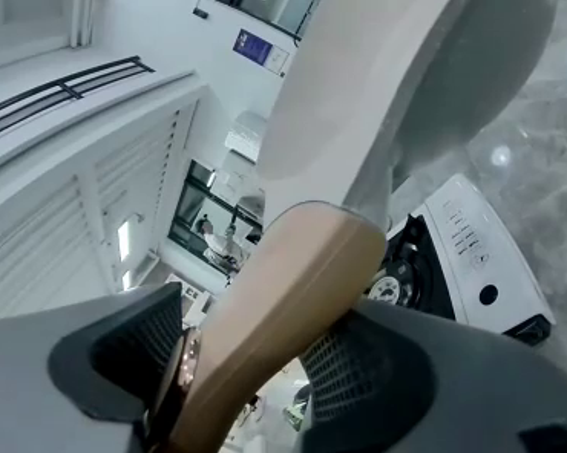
The image puts the spot at pixel x=193, y=9 at a depth of 1.78 meters.
The spot at pixel x=247, y=92 is farther from the camera than the spot at pixel x=164, y=95 by 0.50 meters.
The actual distance between the spot at pixel x=256, y=54 and the spot at pixel x=247, y=92 is close to 0.48 meters.
The range from the camera to the spot at pixel x=95, y=2 is 1.60 meters.
The spot at pixel x=193, y=9 and the spot at pixel x=78, y=68 are 1.73 meters apart.
